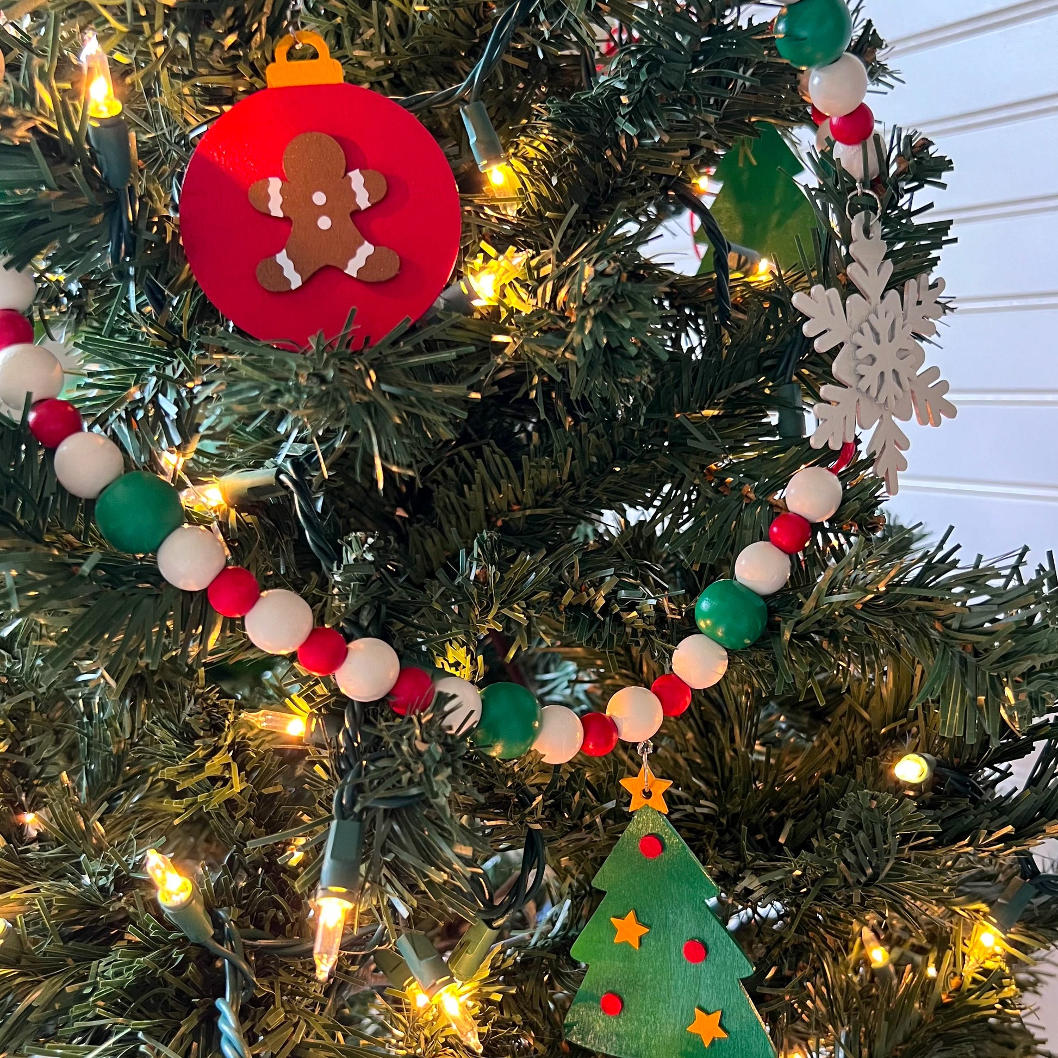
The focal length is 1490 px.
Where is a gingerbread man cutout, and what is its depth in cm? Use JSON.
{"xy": [319, 215], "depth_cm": 38.7}
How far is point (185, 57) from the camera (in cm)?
41.8
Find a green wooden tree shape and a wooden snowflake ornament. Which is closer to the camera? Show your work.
Green wooden tree shape: pixel (763, 200), depth ~ 52.5 cm
Wooden snowflake ornament: pixel (876, 354), depth ~ 42.4 cm
Depths: 42.4 < 52.5
Closer to the camera: wooden snowflake ornament
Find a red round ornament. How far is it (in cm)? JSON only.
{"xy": [319, 209], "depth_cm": 38.7}
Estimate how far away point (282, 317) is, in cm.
38.7
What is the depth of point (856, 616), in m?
0.415
